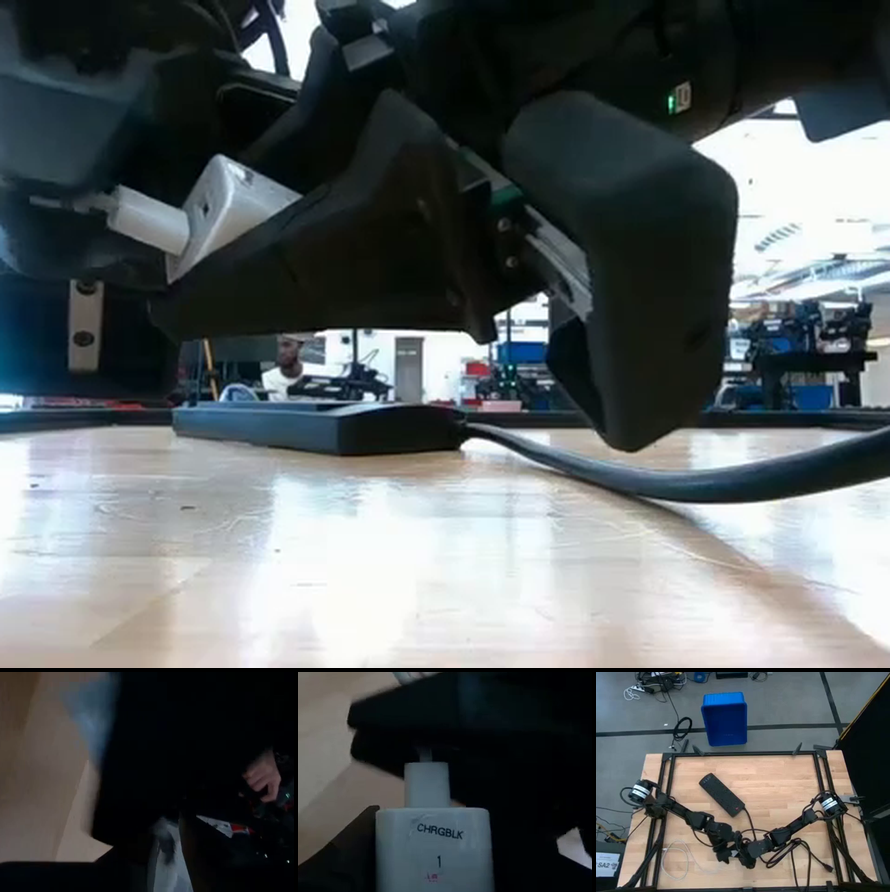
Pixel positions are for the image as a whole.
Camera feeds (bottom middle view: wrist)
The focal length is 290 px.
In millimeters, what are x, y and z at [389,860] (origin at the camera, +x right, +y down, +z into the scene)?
(-14, 19, 70)

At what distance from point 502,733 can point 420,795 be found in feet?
0.10

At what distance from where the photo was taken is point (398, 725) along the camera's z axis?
0.08m

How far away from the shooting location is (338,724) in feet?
0.53

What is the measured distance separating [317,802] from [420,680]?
3.26 inches

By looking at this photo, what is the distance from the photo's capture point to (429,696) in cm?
8.3

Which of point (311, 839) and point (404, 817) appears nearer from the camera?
point (404, 817)

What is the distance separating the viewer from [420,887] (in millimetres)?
69

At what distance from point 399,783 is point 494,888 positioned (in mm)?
113

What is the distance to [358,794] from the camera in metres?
0.15

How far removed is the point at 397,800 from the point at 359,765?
32 mm

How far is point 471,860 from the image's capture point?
0.07 metres

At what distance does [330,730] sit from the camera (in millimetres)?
155

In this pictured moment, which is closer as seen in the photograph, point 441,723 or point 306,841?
point 441,723

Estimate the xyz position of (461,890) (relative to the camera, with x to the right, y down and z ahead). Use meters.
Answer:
(0.004, 0.026, 0.071)

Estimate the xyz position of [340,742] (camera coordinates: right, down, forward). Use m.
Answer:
(-0.060, -0.022, 0.158)

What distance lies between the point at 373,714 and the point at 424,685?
0.02 meters

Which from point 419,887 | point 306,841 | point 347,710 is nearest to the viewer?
point 419,887

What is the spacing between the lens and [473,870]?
0.07 meters

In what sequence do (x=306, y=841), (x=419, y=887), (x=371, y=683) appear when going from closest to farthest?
(x=419, y=887)
(x=306, y=841)
(x=371, y=683)

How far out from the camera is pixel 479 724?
0.275 ft

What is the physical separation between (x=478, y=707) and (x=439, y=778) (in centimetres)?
2.3

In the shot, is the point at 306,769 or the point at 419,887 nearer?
the point at 419,887
